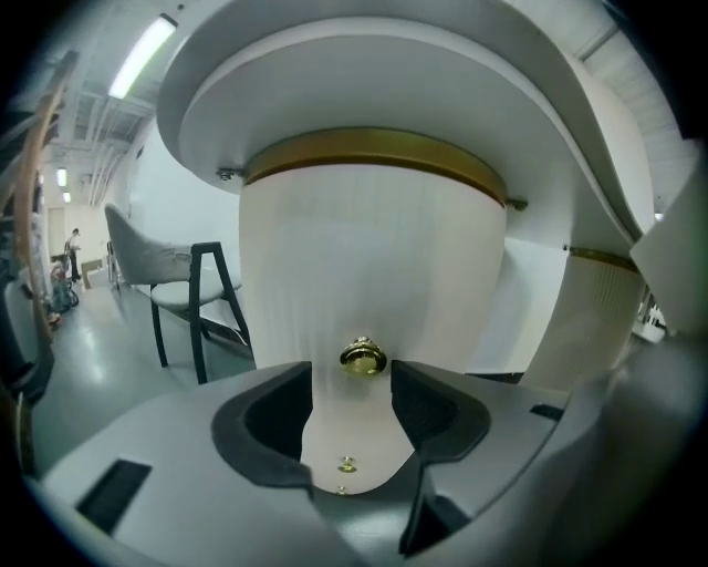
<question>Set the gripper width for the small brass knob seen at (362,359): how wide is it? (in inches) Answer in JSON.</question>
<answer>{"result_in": 0.8}</answer>
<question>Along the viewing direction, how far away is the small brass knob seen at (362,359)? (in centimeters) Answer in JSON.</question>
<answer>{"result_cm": 7.9}</answer>
